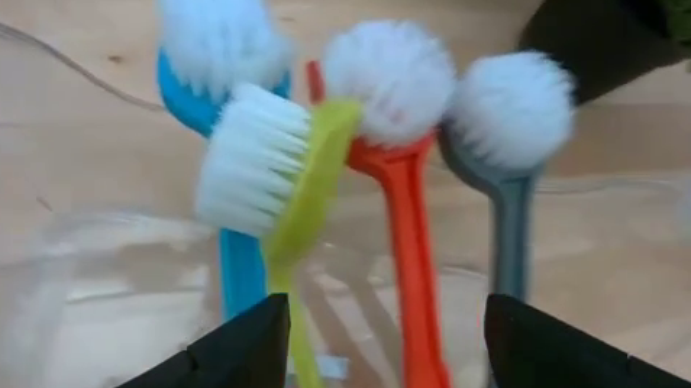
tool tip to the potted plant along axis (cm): 14.1
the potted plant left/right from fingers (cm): 12.6 right
